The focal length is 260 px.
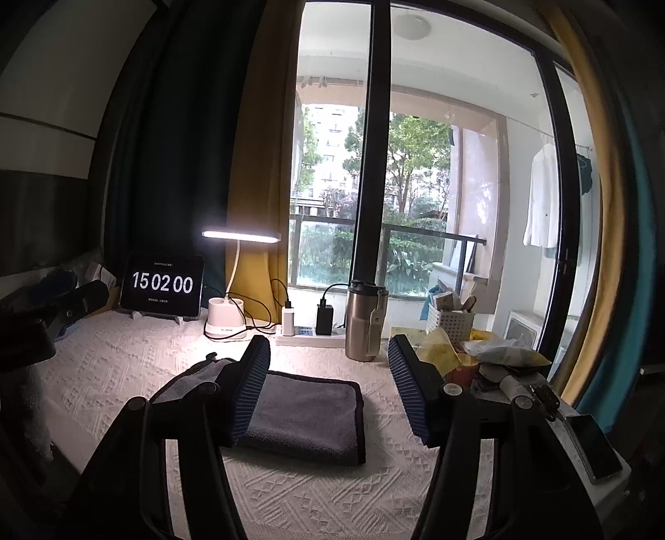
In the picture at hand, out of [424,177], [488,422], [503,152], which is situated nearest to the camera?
[488,422]

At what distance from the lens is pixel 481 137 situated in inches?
81.67

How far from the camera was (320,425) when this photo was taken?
29.9cm

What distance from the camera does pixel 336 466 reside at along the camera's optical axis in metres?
0.235

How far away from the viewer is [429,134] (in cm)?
222.3

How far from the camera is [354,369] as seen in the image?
49.2 centimetres

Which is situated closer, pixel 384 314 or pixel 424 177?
pixel 384 314

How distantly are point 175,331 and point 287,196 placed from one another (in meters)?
0.427

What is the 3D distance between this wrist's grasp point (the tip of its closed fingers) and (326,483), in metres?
0.210

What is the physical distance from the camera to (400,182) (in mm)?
2379

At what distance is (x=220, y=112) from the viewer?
0.549m

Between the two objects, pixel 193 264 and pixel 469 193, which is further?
pixel 469 193

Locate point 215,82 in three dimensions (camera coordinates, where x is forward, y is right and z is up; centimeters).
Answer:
(52.1, -31.7, 53.0)

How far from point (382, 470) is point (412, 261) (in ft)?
7.948

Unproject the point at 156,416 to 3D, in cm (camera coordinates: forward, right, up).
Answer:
(6.1, -5.8, -4.9)

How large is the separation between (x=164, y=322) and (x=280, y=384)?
0.390 meters

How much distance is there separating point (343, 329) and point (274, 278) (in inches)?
8.46

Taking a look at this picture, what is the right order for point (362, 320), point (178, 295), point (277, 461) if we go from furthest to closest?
1. point (178, 295)
2. point (362, 320)
3. point (277, 461)

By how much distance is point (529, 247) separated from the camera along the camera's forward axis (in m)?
1.862

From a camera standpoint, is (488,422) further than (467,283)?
No

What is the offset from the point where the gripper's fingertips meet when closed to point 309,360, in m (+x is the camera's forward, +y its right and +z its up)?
(0.388, -0.041, -0.150)

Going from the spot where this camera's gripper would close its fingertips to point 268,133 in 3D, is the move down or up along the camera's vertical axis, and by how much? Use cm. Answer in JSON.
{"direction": "up", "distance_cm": 37.1}

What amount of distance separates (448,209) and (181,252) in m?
2.535

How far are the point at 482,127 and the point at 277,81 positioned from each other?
2.344 meters

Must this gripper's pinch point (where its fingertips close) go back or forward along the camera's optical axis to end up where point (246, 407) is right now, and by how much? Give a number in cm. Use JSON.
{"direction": "back", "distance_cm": 4.9}

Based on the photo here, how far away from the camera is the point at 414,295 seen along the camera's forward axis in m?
2.600

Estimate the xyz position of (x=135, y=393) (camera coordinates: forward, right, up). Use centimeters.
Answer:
(28.0, -29.9, -18.9)
